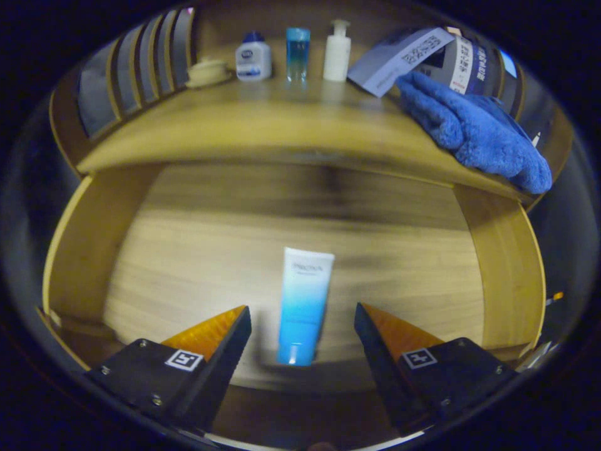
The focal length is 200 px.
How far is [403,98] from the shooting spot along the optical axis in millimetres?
168

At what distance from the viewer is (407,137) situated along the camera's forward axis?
15.5cm

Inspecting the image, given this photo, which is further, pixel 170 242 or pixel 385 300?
pixel 170 242

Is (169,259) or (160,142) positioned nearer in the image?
(160,142)

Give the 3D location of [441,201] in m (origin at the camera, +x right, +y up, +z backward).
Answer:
(0.212, 0.044, -0.254)

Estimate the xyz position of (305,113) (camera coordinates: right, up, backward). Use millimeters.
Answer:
(4, 122, -167)

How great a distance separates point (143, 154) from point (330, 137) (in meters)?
0.156

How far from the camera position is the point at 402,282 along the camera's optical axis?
0.192 metres

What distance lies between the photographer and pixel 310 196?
0.253m

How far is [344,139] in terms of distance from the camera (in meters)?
0.139

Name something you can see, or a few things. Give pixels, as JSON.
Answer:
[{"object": "paper card", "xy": [401, 57]}, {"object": "white-and-blue jar", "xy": [253, 59]}, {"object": "blue-and-white tube", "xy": [302, 304]}, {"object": "blue towel", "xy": [473, 128]}, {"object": "wooden drawer", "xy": [88, 250]}, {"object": "cream dish", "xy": [208, 72]}]

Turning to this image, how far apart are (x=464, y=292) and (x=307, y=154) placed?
0.821ft

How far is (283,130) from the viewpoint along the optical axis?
14.2 centimetres

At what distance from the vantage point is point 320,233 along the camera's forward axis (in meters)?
0.224

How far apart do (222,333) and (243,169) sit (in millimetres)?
249

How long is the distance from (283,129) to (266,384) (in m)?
0.255

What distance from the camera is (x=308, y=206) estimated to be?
0.804 ft
